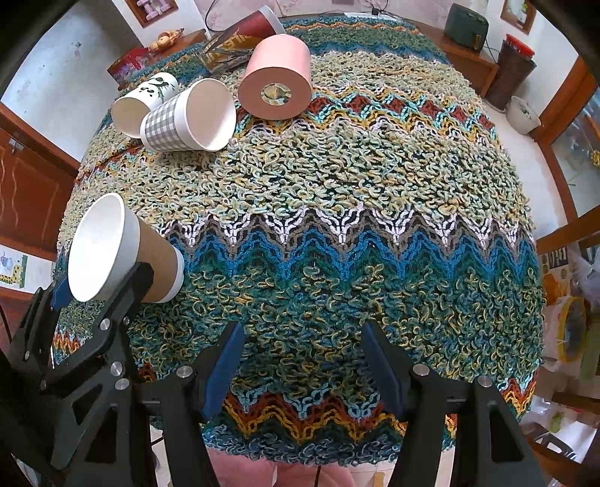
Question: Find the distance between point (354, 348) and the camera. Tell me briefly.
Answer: Seen from the camera, point (354, 348) lies at a depth of 14.7 cm.

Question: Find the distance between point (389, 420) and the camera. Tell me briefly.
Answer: Seen from the camera, point (389, 420) lies at a depth of 13.2 cm.

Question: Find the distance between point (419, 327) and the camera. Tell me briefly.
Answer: Seen from the camera, point (419, 327) lies at a depth of 14.2 cm.

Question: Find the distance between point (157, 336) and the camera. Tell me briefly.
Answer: Seen from the camera, point (157, 336) lies at a depth of 16.7 cm.

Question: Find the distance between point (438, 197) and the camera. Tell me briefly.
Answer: Seen from the camera, point (438, 197) lies at a depth of 15.9 cm.

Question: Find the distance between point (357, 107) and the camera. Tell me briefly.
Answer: Seen from the camera, point (357, 107) lies at a depth of 18.5 cm.

